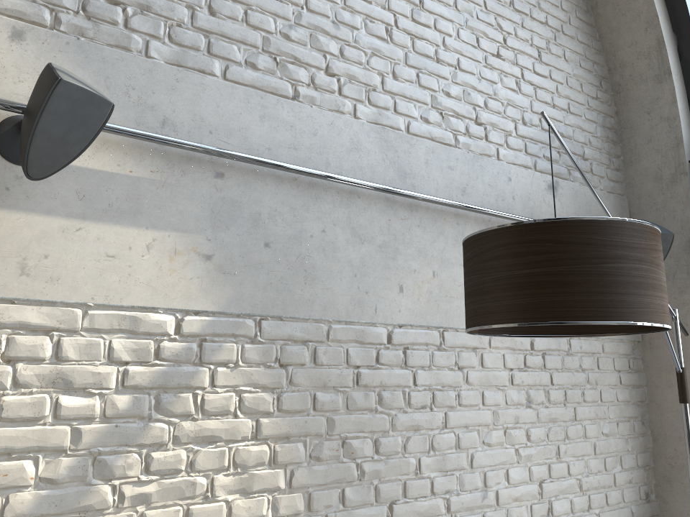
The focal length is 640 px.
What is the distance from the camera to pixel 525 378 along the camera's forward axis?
279 cm

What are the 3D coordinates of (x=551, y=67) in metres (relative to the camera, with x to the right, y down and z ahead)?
(1.09, -1.01, 3.29)

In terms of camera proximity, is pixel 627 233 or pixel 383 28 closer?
pixel 627 233

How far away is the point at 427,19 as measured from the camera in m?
2.77

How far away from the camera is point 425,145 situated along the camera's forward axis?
2.64 meters

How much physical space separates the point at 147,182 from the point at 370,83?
1.03m

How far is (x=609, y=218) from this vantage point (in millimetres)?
1616

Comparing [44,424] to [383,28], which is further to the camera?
[383,28]

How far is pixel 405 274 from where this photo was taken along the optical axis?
2.47 m

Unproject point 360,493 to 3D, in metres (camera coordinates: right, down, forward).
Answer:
(0.05, 0.80, 2.22)

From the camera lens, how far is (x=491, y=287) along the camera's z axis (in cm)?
172

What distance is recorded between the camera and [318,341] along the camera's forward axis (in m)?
2.21

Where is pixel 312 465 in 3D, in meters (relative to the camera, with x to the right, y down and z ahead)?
(-0.11, 0.68, 2.13)

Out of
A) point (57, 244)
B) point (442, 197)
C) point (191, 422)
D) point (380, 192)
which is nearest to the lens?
point (57, 244)

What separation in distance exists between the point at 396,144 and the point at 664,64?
5.96ft

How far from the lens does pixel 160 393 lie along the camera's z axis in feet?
6.14

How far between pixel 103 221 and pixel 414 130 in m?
1.33

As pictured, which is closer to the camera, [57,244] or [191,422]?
[57,244]

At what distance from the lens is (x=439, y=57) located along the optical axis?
2.78m

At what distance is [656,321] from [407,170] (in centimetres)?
120

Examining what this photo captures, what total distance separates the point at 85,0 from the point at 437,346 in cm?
173

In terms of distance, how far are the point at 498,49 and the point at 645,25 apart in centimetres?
101

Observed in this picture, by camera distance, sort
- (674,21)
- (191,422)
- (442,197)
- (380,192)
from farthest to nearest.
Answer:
(674,21)
(442,197)
(380,192)
(191,422)
